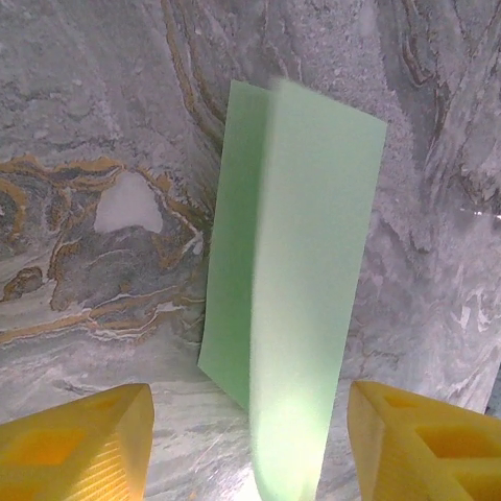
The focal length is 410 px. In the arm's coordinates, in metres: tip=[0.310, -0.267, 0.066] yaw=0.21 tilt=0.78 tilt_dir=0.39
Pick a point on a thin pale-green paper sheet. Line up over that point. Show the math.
Thin pale-green paper sheet: at (264, 229)
Spot straight below the gripper: (134, 326)
Offset right in the picture: about 0.039 m
Offset up in the picture: about 0.028 m
Picture right, in the arm's axes = (cos(yaw), sin(yaw)) = (cos(0.21), sin(0.21)) = (0.978, 0.208)
Picture up, in the arm's axes = (-sin(yaw), cos(yaw)) = (-0.208, 0.978)
Move = offset right * picture right + offset up * picture up = 0.039 * (0.978, 0.208) + 0.028 * (-0.208, 0.978) = (0.032, 0.035) m
Target = tip + move = (0.310, -0.267) + (0.032, 0.035) = (0.342, -0.232) m
Length of the move = sqrt(0.032^2 + 0.035^2) = 0.047 m
Already lined up (within 0.02 m)? 0.047 >= 0.02, so no
